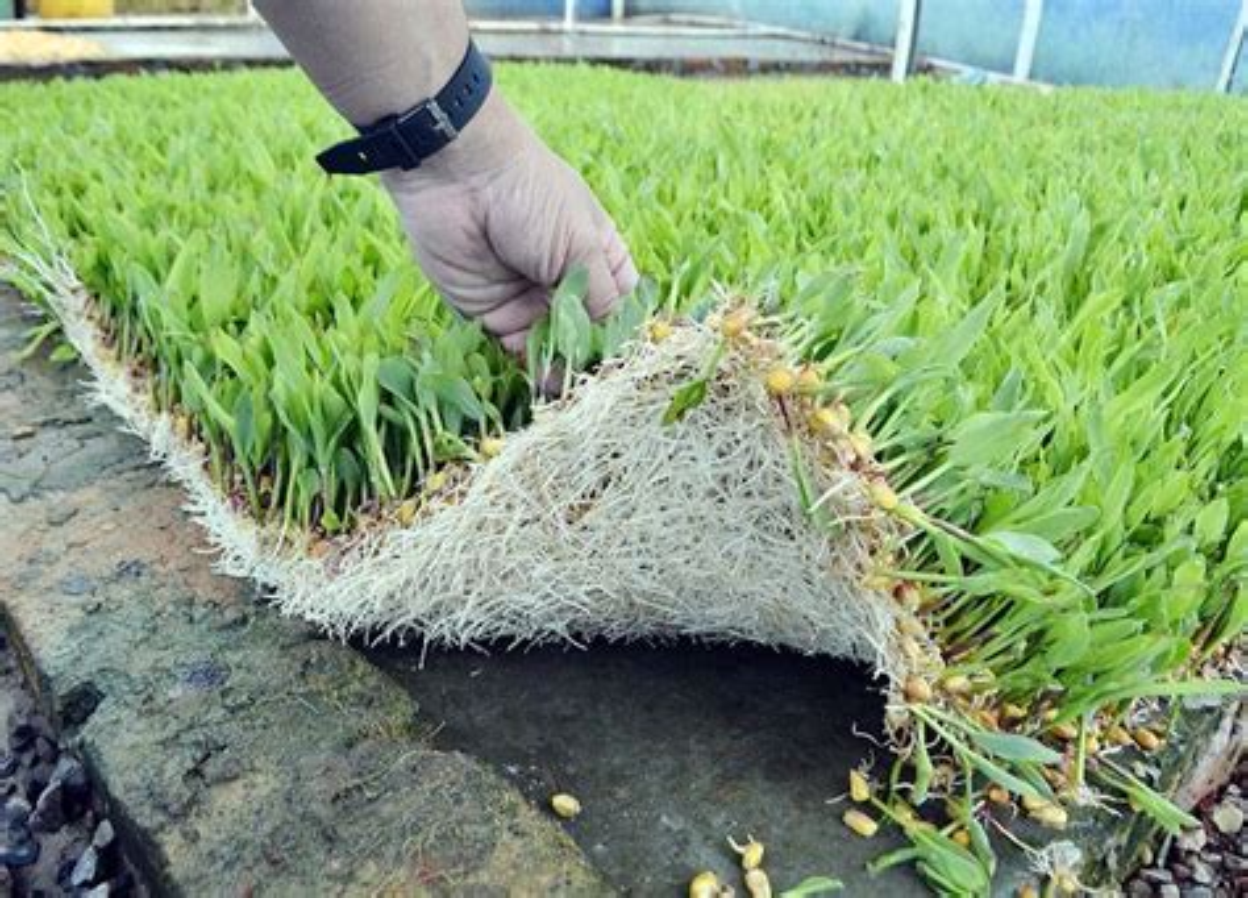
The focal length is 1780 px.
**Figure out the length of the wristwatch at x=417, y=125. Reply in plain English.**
A ruler laid along the wristwatch at x=417, y=125 would read about 3.0 in.

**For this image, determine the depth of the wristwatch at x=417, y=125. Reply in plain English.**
The wristwatch at x=417, y=125 sits 28.0 in from the camera.

